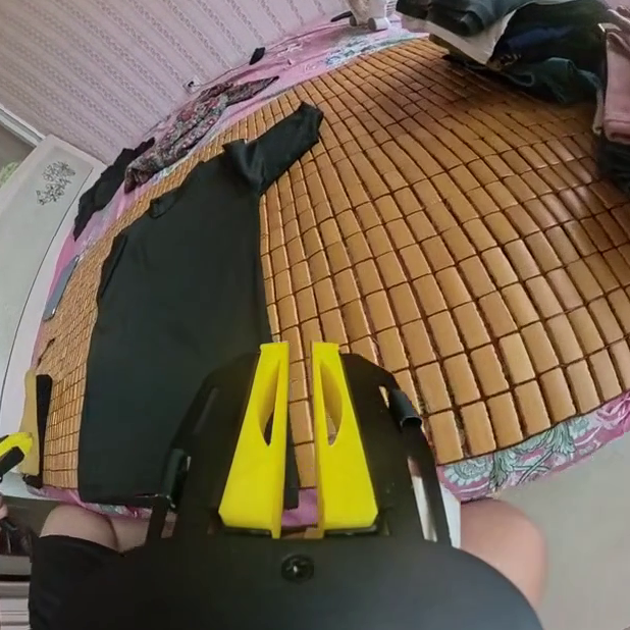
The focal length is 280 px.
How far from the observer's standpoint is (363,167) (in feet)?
1.171

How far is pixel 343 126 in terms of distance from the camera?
1.401 feet

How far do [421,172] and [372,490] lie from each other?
347 mm

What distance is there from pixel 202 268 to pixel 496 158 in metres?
0.427

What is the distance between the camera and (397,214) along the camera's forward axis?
11.74 inches

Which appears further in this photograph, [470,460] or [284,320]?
[284,320]

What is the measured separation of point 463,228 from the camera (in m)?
0.259

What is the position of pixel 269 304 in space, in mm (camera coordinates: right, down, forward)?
(-53, -13, 329)

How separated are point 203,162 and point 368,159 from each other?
1.370 ft

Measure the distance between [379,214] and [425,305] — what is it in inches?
4.98

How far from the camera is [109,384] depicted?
0.412m

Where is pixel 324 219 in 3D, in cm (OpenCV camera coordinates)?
(1.2, -11.6, 34.1)

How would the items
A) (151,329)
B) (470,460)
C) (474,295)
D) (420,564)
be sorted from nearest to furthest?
(420,564), (470,460), (474,295), (151,329)

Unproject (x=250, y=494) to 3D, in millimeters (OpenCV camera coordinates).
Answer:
(-15, 42, 57)

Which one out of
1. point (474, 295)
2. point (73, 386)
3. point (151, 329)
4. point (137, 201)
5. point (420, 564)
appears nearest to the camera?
point (420, 564)

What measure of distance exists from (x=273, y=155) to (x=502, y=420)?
505 mm

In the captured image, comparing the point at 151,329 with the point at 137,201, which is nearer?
the point at 151,329

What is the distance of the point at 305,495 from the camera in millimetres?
217

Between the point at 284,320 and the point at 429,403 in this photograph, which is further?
the point at 284,320

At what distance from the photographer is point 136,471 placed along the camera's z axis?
1.022 ft

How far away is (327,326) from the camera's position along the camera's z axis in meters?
0.278

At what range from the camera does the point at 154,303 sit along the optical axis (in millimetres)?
444

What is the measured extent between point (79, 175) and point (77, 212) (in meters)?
0.409
